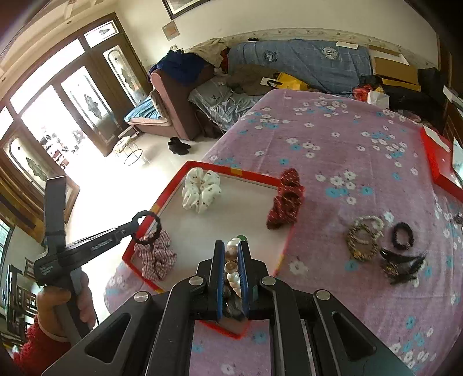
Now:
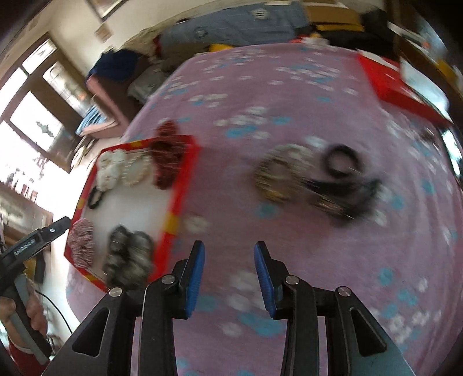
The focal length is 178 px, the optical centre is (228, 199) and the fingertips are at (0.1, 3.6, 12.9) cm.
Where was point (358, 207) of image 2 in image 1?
[407, 273]
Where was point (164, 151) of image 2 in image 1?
[290, 201]
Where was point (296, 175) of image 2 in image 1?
[374, 242]
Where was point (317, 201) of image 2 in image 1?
[384, 264]
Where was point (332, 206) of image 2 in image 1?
[393, 270]
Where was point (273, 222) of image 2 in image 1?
[354, 275]
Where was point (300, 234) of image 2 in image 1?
[369, 286]
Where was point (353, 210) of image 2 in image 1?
[403, 275]
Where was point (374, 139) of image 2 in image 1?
[423, 219]
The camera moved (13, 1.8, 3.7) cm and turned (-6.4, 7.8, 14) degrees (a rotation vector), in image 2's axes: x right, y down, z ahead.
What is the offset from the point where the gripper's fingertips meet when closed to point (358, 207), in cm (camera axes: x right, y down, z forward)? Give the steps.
In image 1: (407, 273)
Lens distortion: too large to triangulate
Depth ≈ 16.2 cm
Right of the camera ≈ 14.6 cm
Down from the camera ≈ 0.8 cm
From the fingertips = (right, down, depth) − fingertips = (14.6, 0.8, 16.2) − (0.1, 3.6, 12.9) = (14.5, -2.8, 3.3) cm
Between the fingers? no
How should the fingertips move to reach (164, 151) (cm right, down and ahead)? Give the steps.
In image 1: (290, 201)
Lens distortion: too large to triangulate
Depth ≈ 20.8 cm
Right of the camera ≈ -8.0 cm
Down from the camera ≈ -6.0 cm
From the fingertips = (right, down, depth) − fingertips = (-8.0, -6.0, 20.8) − (0.1, 3.6, 12.9) = (-8.1, -9.6, 7.9) cm
Between the fingers? no
